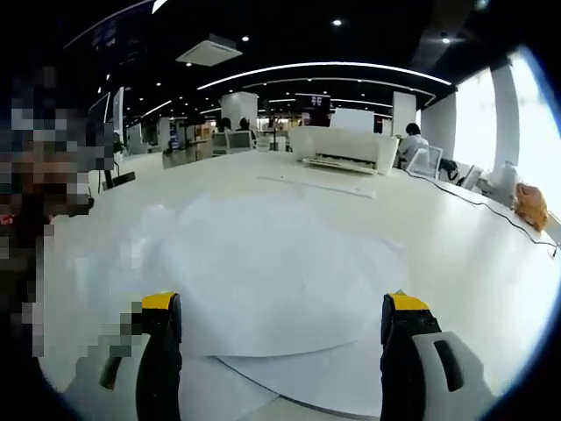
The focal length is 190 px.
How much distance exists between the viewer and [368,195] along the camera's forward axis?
14.50 inches

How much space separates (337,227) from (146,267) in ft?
0.763

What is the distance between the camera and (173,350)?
52mm

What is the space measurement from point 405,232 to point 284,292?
20.3cm

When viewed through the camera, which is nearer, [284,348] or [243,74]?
[284,348]

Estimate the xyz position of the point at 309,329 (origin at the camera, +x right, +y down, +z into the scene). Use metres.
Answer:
(0.019, 0.077, 0.105)

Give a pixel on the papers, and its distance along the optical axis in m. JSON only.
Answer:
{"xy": [263, 280], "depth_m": 0.148}

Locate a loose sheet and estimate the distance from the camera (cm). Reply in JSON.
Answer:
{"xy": [272, 263], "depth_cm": 16.9}

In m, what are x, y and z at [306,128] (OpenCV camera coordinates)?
(0.096, -0.320, 0.638)

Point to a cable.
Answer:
(475, 204)

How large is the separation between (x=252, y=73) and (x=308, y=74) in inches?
63.49

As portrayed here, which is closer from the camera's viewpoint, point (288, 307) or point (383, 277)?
point (288, 307)

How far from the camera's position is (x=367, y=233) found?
223mm

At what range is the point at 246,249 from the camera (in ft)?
0.613

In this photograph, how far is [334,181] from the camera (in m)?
0.451

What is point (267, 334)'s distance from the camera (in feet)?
0.329

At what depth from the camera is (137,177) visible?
4.954ft

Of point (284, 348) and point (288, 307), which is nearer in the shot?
point (284, 348)

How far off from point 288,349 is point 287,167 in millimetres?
563

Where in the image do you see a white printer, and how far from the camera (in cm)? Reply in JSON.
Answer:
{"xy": [341, 149], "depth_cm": 64.9}

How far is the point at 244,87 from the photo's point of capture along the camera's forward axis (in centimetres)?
497.0
